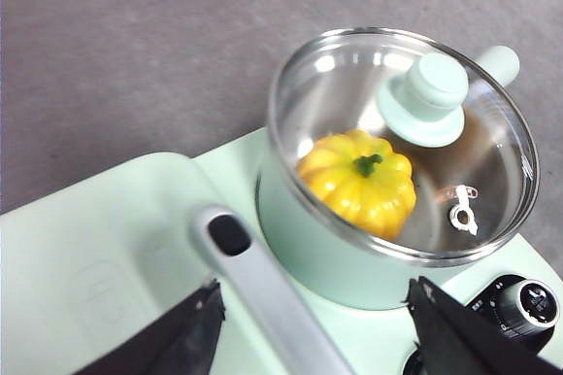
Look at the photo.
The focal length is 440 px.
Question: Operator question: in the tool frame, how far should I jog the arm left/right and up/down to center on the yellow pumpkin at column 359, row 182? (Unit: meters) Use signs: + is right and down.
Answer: [0.024, 0.020]

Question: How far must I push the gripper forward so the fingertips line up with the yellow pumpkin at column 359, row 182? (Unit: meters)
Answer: 0.147

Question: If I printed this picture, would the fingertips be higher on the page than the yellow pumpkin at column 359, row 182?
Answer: no

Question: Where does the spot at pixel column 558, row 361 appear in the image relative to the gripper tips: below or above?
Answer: below

